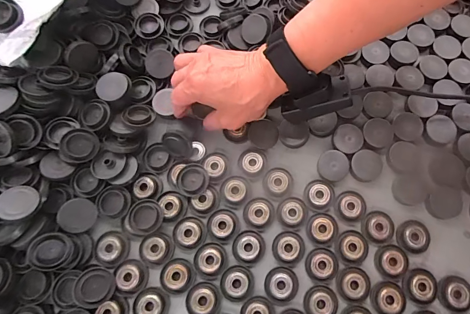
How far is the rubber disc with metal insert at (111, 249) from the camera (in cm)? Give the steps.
Edges: (111, 231), (111, 267)
True size ≈ 3.6 cm
Size in the image = 267 − 231 = 36 px
Focal length ≈ 330 px
Depth = focal length × true size / size in the image = 330 × 3.6 / 36 = 33.0 cm
